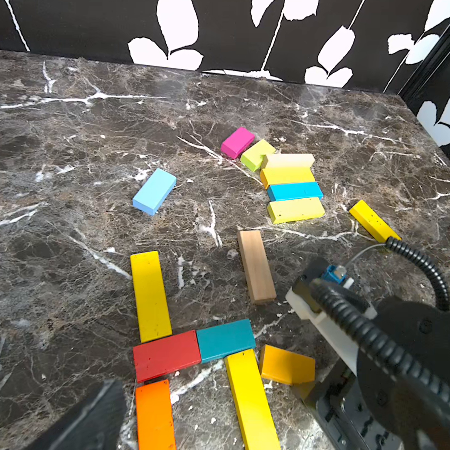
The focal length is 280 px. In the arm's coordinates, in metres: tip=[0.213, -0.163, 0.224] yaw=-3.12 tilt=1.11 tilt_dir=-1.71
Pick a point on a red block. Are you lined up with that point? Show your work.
Red block: at (165, 355)
Where the gripper would land, going straight down: (185, 423)
Error right in the image ≈ -0.028 m
Error up in the image ≈ 0.052 m
Image right, in the arm's axes = (cos(yaw), sin(yaw)) = (cos(-3.12), sin(-3.12)) = (-1.000, -0.022)
Image up, in the arm's axes = (-sin(yaw), cos(yaw)) = (0.022, -1.000)
Move = error right × image right + error up × image up = -0.028 × (-1.000, -0.022) + 0.052 × (0.022, -1.000) = (0.029, -0.051) m
Goal = tip + move = (0.213, -0.163) + (0.029, -0.051) = (0.242, -0.214) m
Distance to move = √(0.029² + (-0.051)²) = 0.059 m
Lined up (within 0.02 m)? 0.059 ≥ 0.02, so no
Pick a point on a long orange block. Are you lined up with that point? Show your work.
Long orange block: at (157, 434)
Where the gripper would land, going straight down: (185, 423)
Error right in the image ≈ -0.024 m
Error up in the image ≈ -0.007 m
Image right, in the arm's axes = (cos(yaw), sin(yaw)) = (cos(-3.12), sin(-3.12)) = (-1.000, -0.022)
Image up, in the arm's axes = (-sin(yaw), cos(yaw)) = (0.022, -1.000)
Move = error right × image right + error up × image up = -0.024 × (-1.000, -0.022) + (-0.007) × (0.022, -1.000) = (0.024, 0.008) m
Goal = tip + move = (0.213, -0.163) + (0.024, 0.008) = (0.237, -0.155) m
Distance to move = √(0.024² + 0.008²) = 0.025 m
Lined up (within 0.02 m)? 0.025 ≥ 0.02, so no
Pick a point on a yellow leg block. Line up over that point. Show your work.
Yellow leg block: at (252, 407)
Where the gripper would land, going straight down: (185, 423)
Error right in the image ≈ 0.061 m
Error up in the image ≈ 0.013 m
Image right, in the arm's axes = (cos(yaw), sin(yaw)) = (cos(-3.12), sin(-3.12)) = (-1.000, -0.022)
Image up, in the arm's axes = (-sin(yaw), cos(yaw)) = (0.022, -1.000)
Move = error right × image right + error up × image up = 0.061 × (-1.000, -0.022) + 0.013 × (0.022, -1.000) = (-0.061, -0.014) m
Goal = tip + move = (0.213, -0.163) + (-0.061, -0.014) = (0.152, -0.177) m
Distance to move = √((-0.061)² + (-0.014)²) = 0.063 m
Lined up before the move (within 0.02 m)? 0.063 ≥ 0.02, so no
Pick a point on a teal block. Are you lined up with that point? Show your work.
Teal block: at (225, 338)
Where the gripper would land, going straight down: (185, 423)
Error right in the image ≈ 0.031 m
Error up in the image ≈ 0.070 m
Image right, in the arm's axes = (cos(yaw), sin(yaw)) = (cos(-3.12), sin(-3.12)) = (-1.000, -0.022)
Image up, in the arm's axes = (-sin(yaw), cos(yaw)) = (0.022, -1.000)
Move = error right × image right + error up × image up = 0.031 × (-1.000, -0.022) + 0.070 × (0.022, -1.000) = (-0.029, -0.071) m
Goal = tip + move = (0.213, -0.163) + (-0.029, -0.071) = (0.184, -0.234) m
Distance to move = √((-0.029)² + (-0.071)²) = 0.077 m
Lined up (within 0.02 m)? 0.077 ≥ 0.02, so no
